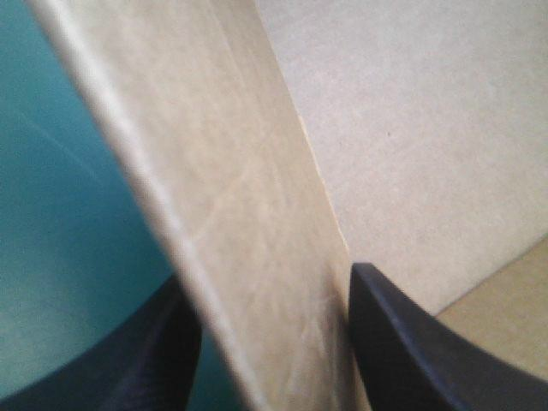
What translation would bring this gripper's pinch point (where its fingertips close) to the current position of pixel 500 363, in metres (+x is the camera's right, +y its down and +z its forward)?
(0.036, -0.002, -0.049)

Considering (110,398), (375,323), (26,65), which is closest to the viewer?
(110,398)

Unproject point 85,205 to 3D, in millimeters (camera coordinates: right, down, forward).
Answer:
(-101, 12, 233)

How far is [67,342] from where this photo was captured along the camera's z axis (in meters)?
0.232

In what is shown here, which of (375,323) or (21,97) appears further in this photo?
(21,97)

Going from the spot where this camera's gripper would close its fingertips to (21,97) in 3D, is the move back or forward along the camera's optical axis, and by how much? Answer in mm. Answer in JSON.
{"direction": "forward", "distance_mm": 105}

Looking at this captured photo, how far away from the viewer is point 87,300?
0.234m

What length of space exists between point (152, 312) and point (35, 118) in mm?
180

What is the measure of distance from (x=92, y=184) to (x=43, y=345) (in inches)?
3.54

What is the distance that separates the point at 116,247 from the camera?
0.774ft

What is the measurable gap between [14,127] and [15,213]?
4.6 centimetres

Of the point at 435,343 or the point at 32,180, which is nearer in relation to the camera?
the point at 435,343

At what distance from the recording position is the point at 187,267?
6.5 centimetres

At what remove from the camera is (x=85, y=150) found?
23.2 centimetres

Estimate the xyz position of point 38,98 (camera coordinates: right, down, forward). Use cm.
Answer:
(-12.3, -4.5, 22.7)

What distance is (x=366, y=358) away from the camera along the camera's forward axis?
0.104 meters

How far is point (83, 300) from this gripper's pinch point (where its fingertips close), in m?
0.157

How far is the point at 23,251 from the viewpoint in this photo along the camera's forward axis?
228 millimetres

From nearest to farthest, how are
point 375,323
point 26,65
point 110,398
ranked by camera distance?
point 110,398 < point 375,323 < point 26,65

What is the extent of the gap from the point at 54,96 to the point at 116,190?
0.195 feet

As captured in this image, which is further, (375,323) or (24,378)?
(24,378)

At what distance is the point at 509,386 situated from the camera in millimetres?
62

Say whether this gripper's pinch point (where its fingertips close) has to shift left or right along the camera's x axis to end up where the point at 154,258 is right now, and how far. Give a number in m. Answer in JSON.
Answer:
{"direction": "left", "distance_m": 0.067}

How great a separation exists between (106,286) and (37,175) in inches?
2.77

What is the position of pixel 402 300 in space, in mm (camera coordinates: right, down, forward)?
(29, 26, 94)

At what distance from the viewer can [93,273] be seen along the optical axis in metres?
0.234

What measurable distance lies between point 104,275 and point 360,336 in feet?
0.561
